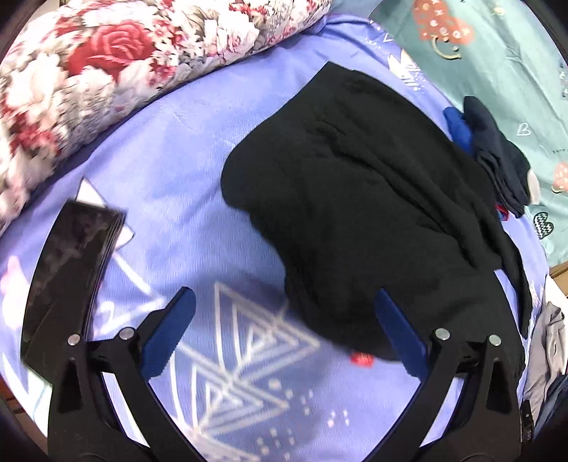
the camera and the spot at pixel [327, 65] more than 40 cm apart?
No.

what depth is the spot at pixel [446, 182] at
21.6 cm.

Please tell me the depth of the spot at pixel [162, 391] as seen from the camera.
9.5 cm.

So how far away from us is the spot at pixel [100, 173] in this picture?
13.8 cm.

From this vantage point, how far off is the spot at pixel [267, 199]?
15.3 cm.

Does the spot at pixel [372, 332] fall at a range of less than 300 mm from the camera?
Yes.

